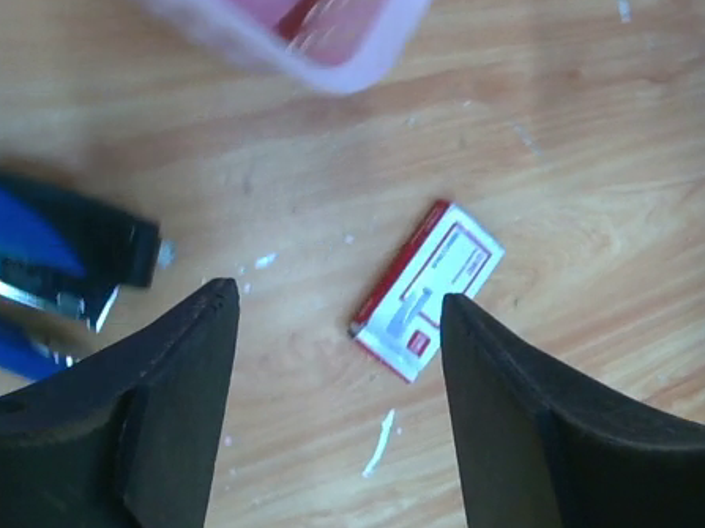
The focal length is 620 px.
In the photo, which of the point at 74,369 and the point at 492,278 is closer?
the point at 74,369

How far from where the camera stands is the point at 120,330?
0.779 feet

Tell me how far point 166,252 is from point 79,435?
183 millimetres

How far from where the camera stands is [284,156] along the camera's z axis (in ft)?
0.819

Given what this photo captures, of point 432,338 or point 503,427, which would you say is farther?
point 432,338

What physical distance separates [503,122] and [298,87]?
0.103 metres

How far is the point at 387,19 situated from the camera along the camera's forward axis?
0.166 metres

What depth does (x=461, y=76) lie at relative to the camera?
0.275m

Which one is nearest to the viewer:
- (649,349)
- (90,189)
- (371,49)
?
(371,49)

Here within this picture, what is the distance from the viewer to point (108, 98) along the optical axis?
0.219 meters

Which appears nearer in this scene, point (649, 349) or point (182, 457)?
point (182, 457)

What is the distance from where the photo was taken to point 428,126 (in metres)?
0.273

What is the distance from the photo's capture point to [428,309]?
278mm

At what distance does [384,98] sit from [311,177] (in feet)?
0.154

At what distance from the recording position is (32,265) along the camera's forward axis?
19.7 centimetres

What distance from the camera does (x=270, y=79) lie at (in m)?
0.241

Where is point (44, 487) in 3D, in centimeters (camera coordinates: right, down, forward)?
(-2.8, 2.0, 5.6)

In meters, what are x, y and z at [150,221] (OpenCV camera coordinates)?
(-0.070, -0.015, 0.213)

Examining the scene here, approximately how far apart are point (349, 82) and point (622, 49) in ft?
0.683

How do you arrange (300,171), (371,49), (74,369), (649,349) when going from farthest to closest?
(649,349) → (300,171) → (371,49) → (74,369)

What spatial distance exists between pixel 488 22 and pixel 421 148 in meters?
0.066

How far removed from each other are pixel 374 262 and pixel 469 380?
6.31 inches

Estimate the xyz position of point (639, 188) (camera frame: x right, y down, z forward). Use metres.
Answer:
(0.155, -0.041, 0.332)
